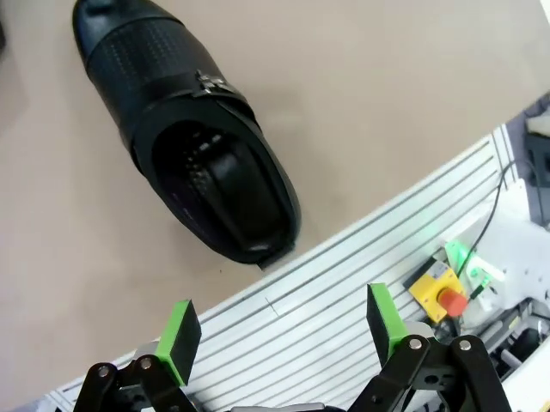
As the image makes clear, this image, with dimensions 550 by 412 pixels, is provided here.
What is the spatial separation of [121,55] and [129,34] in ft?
0.059

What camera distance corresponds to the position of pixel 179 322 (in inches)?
4.88

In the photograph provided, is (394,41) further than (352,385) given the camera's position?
No

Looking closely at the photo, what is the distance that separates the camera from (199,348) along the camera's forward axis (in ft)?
1.494

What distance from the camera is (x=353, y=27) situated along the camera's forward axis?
25.1 cm

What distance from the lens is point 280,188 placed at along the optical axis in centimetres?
19.5

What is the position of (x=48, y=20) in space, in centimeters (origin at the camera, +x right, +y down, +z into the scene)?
(-21.7, -18.0, 19.3)

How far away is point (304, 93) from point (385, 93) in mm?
81

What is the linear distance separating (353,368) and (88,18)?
2.080 feet

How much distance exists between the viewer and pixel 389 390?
0.246ft

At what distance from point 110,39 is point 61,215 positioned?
0.543 feet

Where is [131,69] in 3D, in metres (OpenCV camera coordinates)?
(-0.094, -0.091, 0.169)

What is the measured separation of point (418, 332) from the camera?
10.4 cm

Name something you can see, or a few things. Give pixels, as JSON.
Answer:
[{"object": "shoe", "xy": [185, 129]}]

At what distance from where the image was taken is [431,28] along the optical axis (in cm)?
26.3

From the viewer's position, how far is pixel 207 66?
0.190m

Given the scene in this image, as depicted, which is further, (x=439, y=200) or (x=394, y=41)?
(x=439, y=200)
